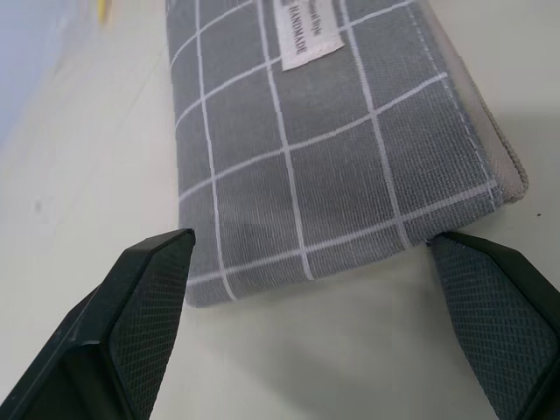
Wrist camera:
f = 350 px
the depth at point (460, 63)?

3.9 in.

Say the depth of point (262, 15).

5.8 in.

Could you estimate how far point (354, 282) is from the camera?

4.2 in.

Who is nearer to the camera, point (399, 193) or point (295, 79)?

Point (399, 193).

